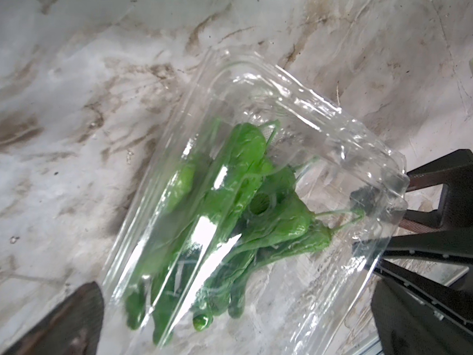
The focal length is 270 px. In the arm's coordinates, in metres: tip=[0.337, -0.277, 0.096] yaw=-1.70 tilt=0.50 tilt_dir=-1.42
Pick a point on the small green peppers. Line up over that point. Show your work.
Small green peppers: pixel (233, 189)
Spot straight below the gripper: (199, 224)
Offset right in the image: about 0.017 m
Offset up in the image: about 0.013 m
Image right, in the arm's axes = (cos(yaw), sin(yaw)) = (cos(-1.70), sin(-1.70)) = (-0.129, -0.992)
Image up, in the arm's axes = (-sin(yaw), cos(yaw)) = (0.992, -0.129)
Move = offset right * image right + offset up * image up = 0.017 * (-0.129, -0.992) + 0.013 * (0.992, -0.129) = (0.011, -0.019) m
New position = tip + move = (0.337, -0.277) + (0.011, -0.019) = (0.348, -0.296) m
Length of the move = sqrt(0.011^2 + (-0.019)^2) = 0.022 m
Already lined up (within 0.02 m)? 0.022 >= 0.02, so no
